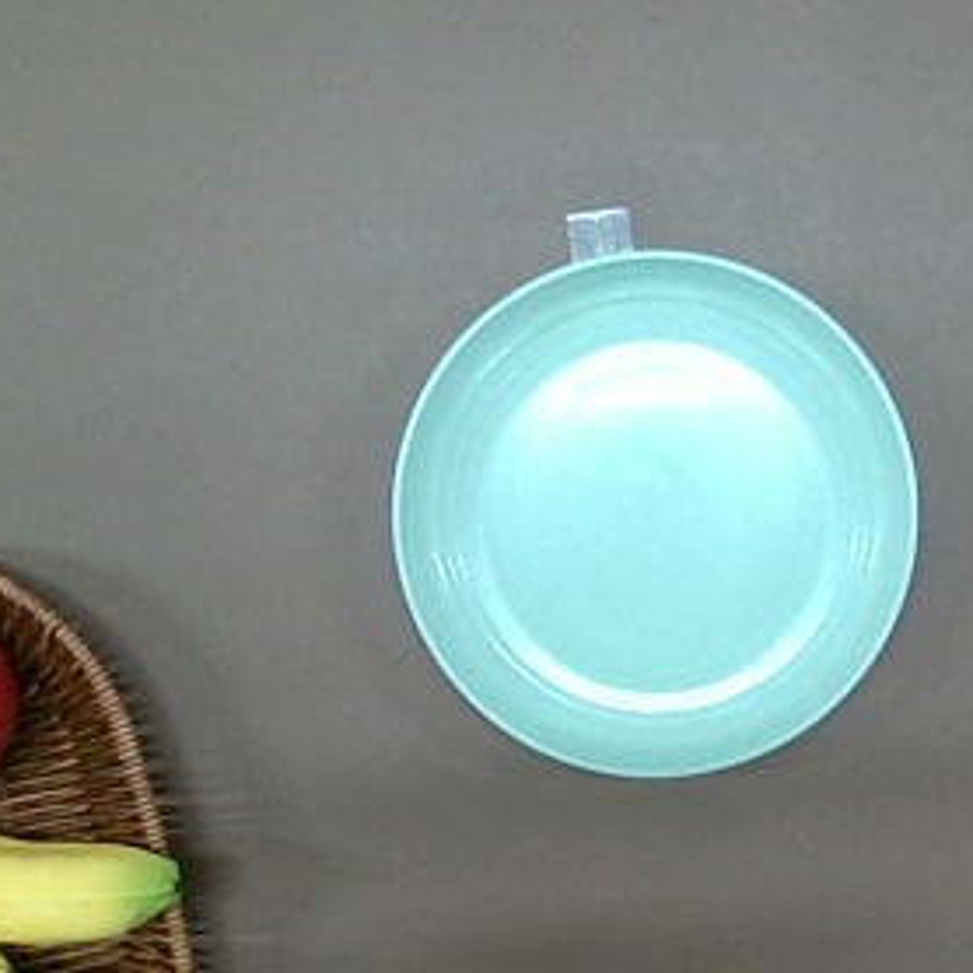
Question: I'd like to know the width of the plate near (x=656, y=474).
A. 196 mm B. 111 mm
Answer: A

Question: Work out how far the plate near (x=656, y=474) is from the camera's viewpoint.
A. 527 mm B. 1056 mm C. 746 mm
Answer: A

